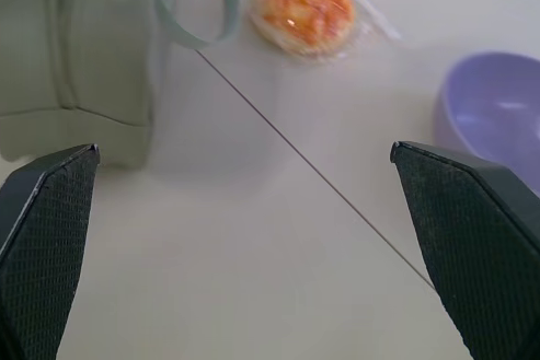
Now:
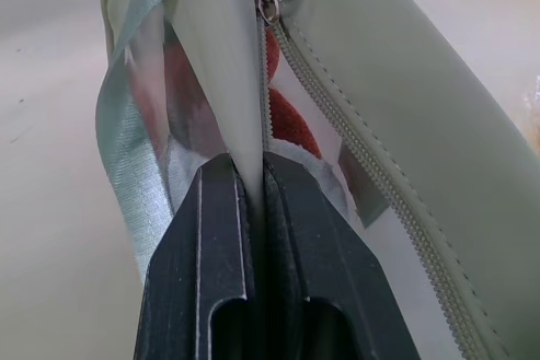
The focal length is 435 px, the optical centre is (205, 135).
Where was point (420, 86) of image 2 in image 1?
out of view
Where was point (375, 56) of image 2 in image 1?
out of view
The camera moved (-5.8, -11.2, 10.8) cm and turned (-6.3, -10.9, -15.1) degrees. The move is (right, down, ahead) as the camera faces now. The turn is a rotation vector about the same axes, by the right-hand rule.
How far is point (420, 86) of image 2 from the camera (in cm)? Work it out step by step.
Match in image 1: out of view, so can't triangulate
Depth ≈ 9.4 cm
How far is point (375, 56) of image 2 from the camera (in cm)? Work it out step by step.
Match in image 1: out of view, so can't triangulate
Depth ≈ 9.9 cm
